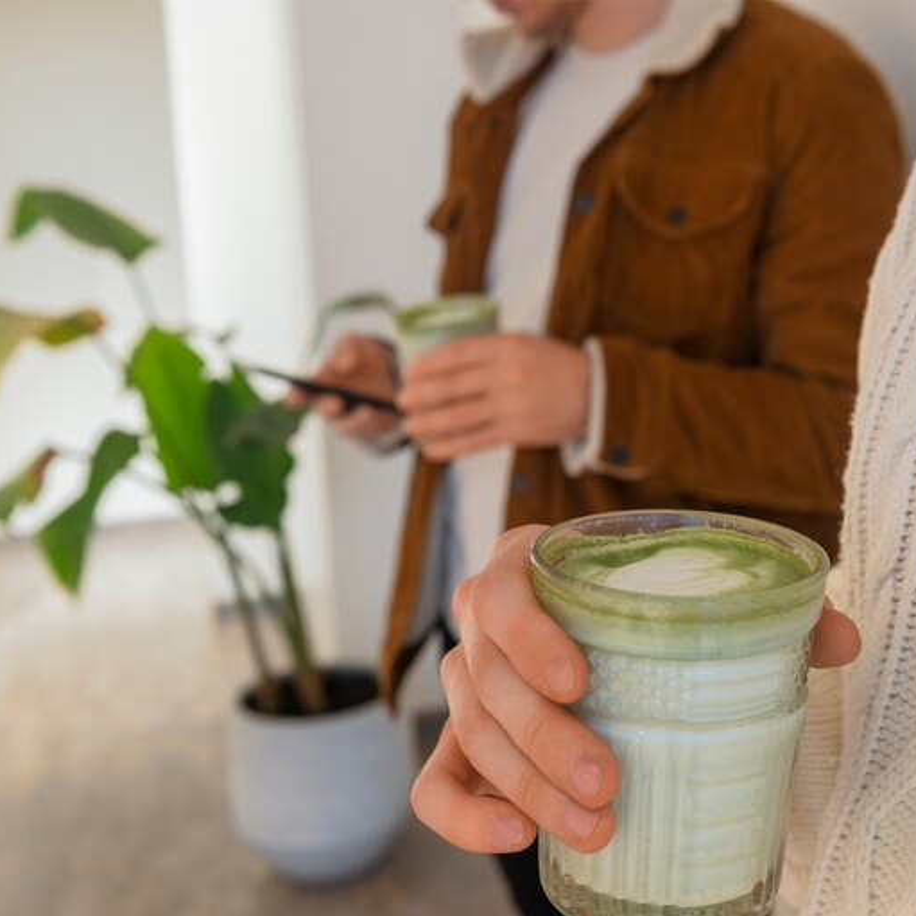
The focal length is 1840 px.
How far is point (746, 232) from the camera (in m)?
1.492
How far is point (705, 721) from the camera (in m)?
0.936
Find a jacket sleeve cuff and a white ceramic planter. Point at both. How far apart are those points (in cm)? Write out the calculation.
Jacket sleeve cuff: pixel (617, 409), depth ≈ 147.6 cm
White ceramic planter: pixel (319, 789), depth ≈ 239.6 cm
Gap in the image plane ≈ 56.8 cm
Depth gap = 239.6 − 147.6 = 92.0 cm
Distance = √(gap in the image plane² + depth gap²) = √(56.8² + 92.0²) = 108.1 cm
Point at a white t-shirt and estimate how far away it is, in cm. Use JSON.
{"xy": [535, 253], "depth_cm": 165.7}
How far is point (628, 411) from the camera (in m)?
1.475
